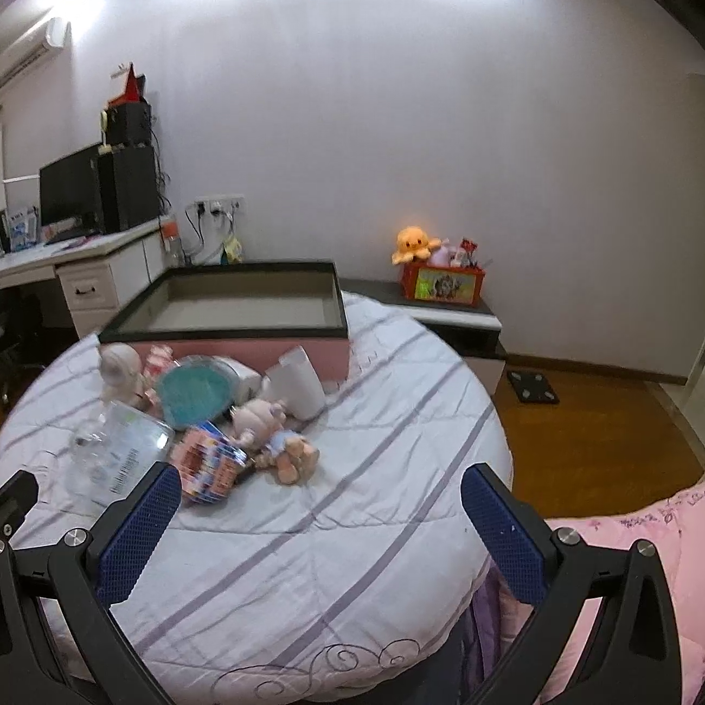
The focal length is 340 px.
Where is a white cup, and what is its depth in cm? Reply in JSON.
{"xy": [299, 388], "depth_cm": 28.0}
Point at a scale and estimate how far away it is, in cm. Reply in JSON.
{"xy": [534, 388], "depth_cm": 147.7}
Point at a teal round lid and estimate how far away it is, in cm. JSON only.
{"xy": [193, 391], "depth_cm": 28.0}
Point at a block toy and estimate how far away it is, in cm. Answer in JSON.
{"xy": [209, 469], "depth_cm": 21.7}
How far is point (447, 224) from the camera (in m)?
1.33
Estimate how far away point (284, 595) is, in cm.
16.7
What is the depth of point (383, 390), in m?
0.33
